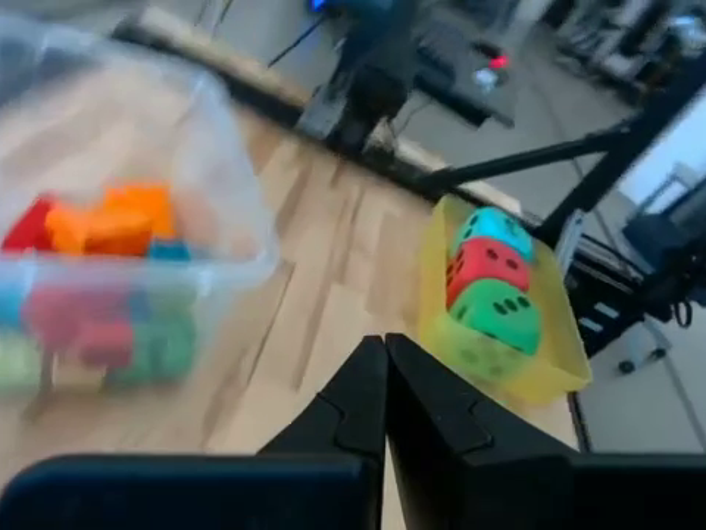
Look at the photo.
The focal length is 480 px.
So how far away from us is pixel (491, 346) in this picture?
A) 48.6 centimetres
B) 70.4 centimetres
A) 48.6 centimetres
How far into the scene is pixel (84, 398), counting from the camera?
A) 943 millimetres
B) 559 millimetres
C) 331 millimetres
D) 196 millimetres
C) 331 millimetres
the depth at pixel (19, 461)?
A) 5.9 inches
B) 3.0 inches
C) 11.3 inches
C) 11.3 inches
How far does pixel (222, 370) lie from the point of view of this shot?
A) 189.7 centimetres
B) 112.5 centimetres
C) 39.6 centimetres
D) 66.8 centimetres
C) 39.6 centimetres
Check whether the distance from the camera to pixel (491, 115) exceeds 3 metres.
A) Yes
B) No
B) No
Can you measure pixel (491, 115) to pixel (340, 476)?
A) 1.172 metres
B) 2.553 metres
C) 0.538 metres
A) 1.172 metres
